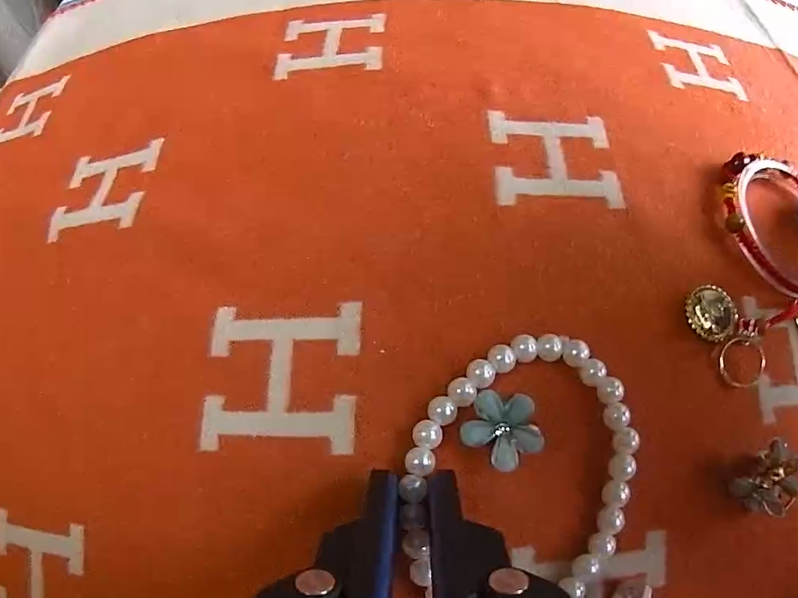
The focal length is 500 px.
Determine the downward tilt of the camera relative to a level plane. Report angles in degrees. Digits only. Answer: 66
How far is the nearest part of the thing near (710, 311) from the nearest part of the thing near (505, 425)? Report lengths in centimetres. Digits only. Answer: 6
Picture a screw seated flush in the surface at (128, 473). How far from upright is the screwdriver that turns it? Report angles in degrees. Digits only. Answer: 0
